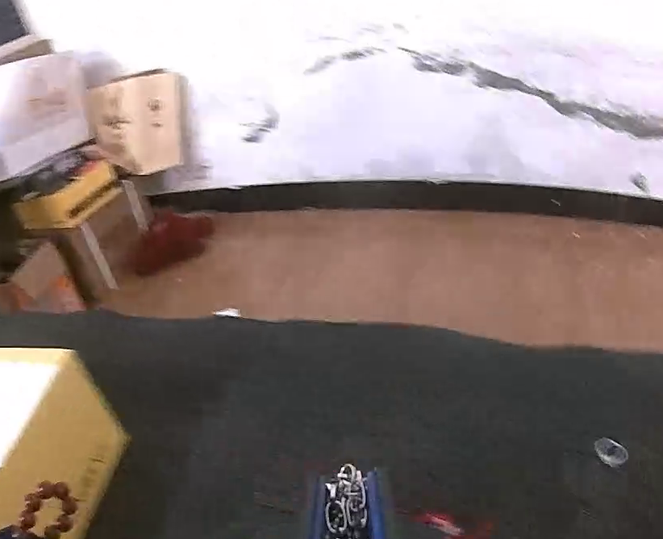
estimated depth of pixel 431,318: 1.18 m.
farther from viewpoint pixel 196,170 vs pixel 607,145: Pixel 196,170.
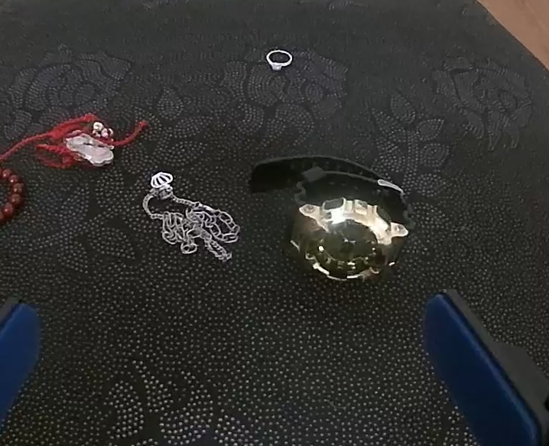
estimated depth of pixel 220,157: 0.29 m.
farther from viewpoint pixel 408,22 vs pixel 462,220: Pixel 408,22.
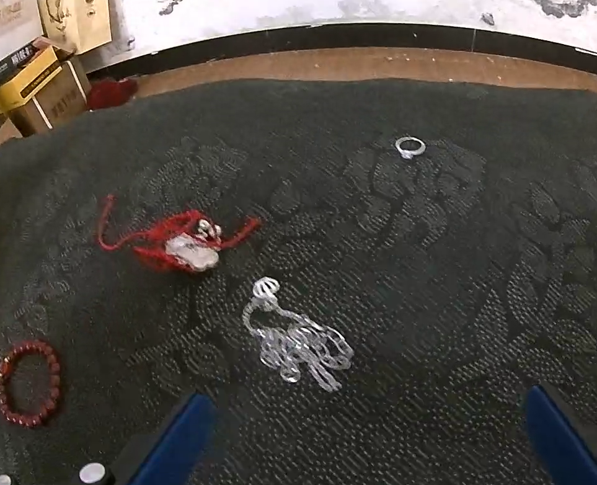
estimated depth of pixel 375,231: 0.21 m.
farther from viewpoint pixel 323,337 vs pixel 498,48: Pixel 498,48.
